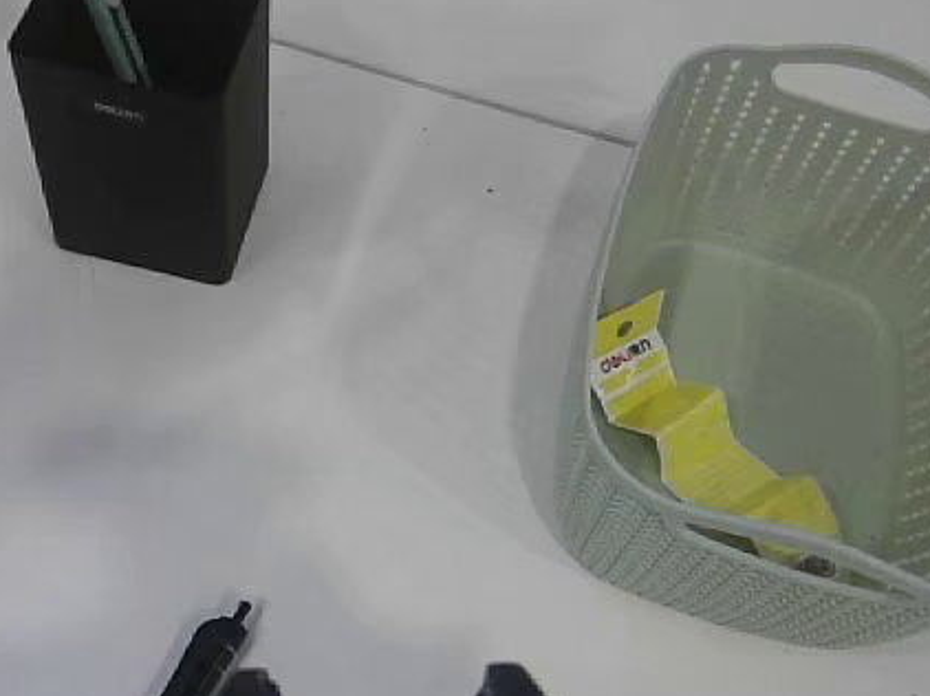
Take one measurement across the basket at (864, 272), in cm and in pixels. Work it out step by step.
Real size ≈ 21.7 cm
Opposite edges: (770, 635), (905, 64)
Size in the image = √((905 - 770)² + (635 - 64)²) = 587 px
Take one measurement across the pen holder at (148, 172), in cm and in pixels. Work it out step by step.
Real size ≈ 9.4 cm
Opposite edges: (29, 135), (267, 135)
Size in the image = 267 - 29 = 238 px
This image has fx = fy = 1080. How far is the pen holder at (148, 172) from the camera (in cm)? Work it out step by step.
Distance = focal length · real size / size in the image = 1080 · 9.4 / 238 = 42.7 cm
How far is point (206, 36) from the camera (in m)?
0.430
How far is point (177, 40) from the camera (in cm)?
43.6
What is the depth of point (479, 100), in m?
0.514
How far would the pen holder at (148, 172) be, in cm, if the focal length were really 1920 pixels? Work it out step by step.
Distance = focal length · real size / size in the image = 1920 · 9.4 / 238 = 75.8 cm
